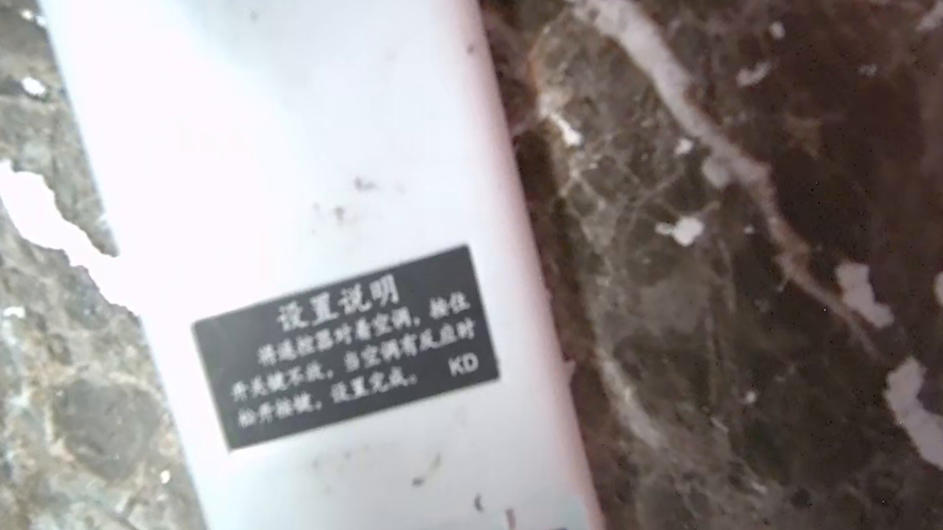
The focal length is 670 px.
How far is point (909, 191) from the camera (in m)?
0.10
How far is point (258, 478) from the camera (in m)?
0.09
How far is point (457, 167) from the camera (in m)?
0.08
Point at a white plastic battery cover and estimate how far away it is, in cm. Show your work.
Position in the image: (288, 113)
Endpoints: (140, 318), (523, 197)
Size in the image = √((523 - 140)² + (318 - 197)²) = 402 px
True size ≈ 5.1 cm
Distance = focal length · true size / size in the image = 670 · 5.1 / 402 = 8.5 cm
